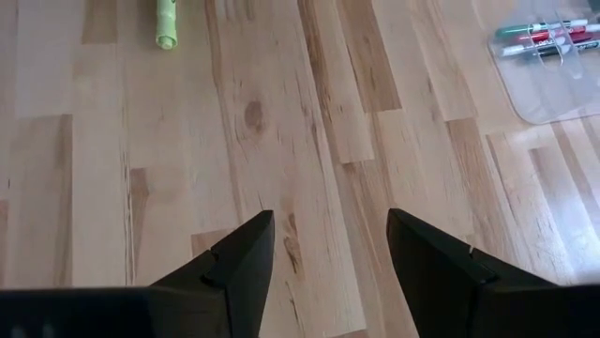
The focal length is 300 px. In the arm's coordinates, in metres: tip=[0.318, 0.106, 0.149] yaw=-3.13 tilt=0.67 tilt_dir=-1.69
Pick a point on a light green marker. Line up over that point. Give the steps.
Light green marker: pixel (167, 29)
Going straight down, the gripper lands at: (300, 246)
Error right in the picture ≈ -0.132 m
Error up in the picture ≈ 0.197 m
Picture right, in the arm's axes = (cos(yaw), sin(yaw)) = (cos(-3.13), sin(-3.13)) = (-1.000, -0.012)
Picture up, in the arm's axes = (-sin(yaw), cos(yaw)) = (0.012, -1.000)
Move = error right * picture right + error up * picture up = -0.132 * (-1.000, -0.012) + 0.197 * (0.012, -1.000) = (0.134, -0.195) m
Goal = tip + move = (0.318, 0.106) + (0.134, -0.195) = (0.452, -0.089) m
Distance to move = sqrt(0.134^2 + (-0.195)^2) = 0.237 m
Lined up before moving (within 0.02 m)? 0.237 >= 0.02, so no
